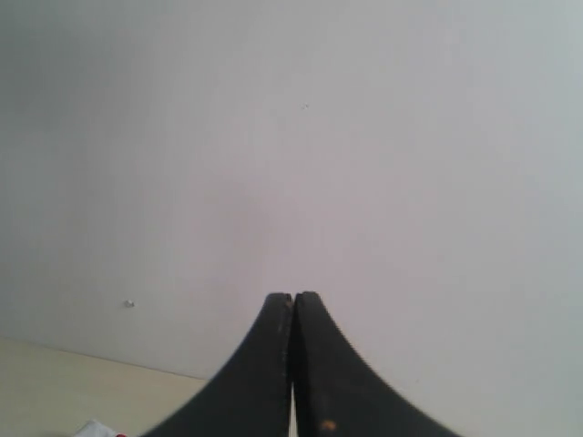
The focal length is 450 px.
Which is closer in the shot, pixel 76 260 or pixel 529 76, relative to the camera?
pixel 529 76

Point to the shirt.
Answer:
(96,428)

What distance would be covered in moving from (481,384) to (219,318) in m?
0.455

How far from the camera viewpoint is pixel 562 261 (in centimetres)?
67.6

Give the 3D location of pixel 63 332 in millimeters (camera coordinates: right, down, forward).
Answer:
(-443, 256, 886)

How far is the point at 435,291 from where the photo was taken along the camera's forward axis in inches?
28.61

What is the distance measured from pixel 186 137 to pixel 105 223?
0.226 meters

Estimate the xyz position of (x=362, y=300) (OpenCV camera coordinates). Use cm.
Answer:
(12.1, 16.7, 75.6)

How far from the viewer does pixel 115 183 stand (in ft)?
2.626

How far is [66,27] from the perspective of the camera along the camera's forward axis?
2.491 ft

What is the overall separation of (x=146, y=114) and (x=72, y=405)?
0.499 m

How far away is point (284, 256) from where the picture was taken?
773 mm

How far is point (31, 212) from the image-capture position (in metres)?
0.840

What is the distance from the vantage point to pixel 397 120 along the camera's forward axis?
0.694m

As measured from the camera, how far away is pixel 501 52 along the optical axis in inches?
25.55

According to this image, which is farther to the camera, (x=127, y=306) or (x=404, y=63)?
(x=127, y=306)

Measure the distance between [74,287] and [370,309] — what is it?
21.81 inches

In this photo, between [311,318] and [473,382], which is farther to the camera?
[473,382]
